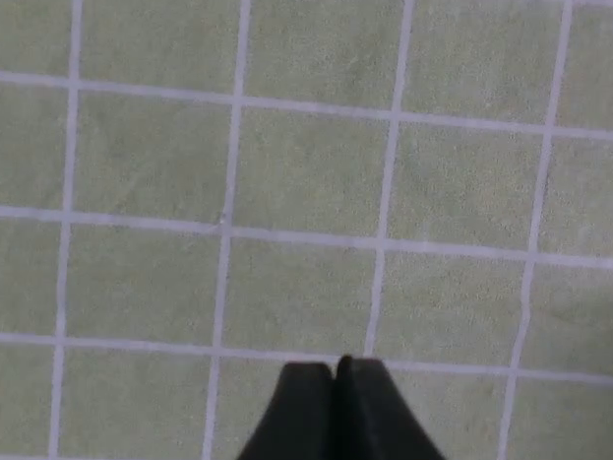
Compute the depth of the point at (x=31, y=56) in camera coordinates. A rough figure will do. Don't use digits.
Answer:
Twenty-five centimetres
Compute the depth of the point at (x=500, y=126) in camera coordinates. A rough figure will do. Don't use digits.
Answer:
Twenty-seven centimetres
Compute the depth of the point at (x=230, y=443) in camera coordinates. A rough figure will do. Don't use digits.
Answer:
Twenty-nine centimetres
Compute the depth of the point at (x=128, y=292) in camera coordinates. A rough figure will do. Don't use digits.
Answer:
Twenty-seven centimetres
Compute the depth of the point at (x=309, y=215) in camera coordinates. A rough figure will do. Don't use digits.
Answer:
Twenty-seven centimetres
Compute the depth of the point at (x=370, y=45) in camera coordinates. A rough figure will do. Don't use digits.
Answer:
Twenty-six centimetres
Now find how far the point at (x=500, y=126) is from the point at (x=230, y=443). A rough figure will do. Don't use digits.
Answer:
Thirteen centimetres
